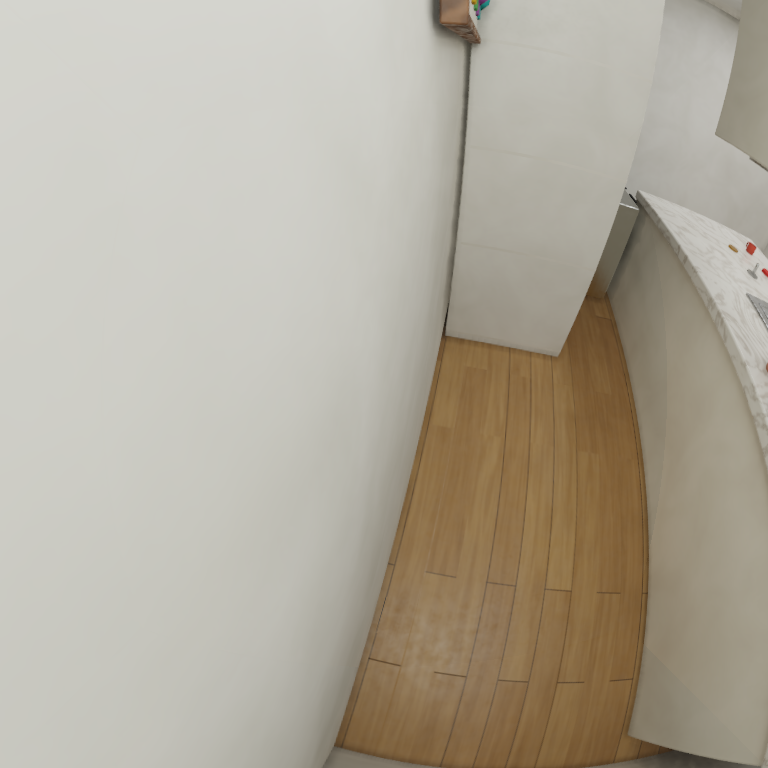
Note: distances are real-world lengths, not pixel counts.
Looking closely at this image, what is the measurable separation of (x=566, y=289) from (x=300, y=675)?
1986 millimetres

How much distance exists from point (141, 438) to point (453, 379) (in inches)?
79.59

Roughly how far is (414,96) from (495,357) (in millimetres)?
1915

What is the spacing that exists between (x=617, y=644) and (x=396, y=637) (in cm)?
104.6

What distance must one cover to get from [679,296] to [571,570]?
5.067ft

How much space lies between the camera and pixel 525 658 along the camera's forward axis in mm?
1147

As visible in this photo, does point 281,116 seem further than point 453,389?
No

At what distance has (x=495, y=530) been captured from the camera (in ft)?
5.00

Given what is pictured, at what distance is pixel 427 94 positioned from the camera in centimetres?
44.5

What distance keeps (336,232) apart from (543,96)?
1478 mm

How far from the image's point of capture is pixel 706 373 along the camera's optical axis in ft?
3.92

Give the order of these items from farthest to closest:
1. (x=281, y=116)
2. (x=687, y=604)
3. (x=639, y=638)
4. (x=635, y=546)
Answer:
1. (x=635, y=546)
2. (x=639, y=638)
3. (x=687, y=604)
4. (x=281, y=116)

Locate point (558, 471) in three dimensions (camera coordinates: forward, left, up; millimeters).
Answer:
(1682, -904, -453)

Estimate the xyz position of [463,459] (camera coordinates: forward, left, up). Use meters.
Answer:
(1.757, -0.400, -0.380)

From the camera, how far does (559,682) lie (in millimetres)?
1051

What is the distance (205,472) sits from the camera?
0.466ft

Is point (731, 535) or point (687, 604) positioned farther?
point (687, 604)

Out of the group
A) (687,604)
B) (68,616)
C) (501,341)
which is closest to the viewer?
(68,616)

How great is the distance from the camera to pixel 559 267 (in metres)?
1.66

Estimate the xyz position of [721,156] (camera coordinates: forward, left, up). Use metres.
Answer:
(1.831, -3.206, 2.161)

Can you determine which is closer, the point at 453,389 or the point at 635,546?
the point at 635,546

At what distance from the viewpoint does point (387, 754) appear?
2.997 ft

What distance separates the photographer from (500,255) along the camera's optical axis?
171.3 centimetres
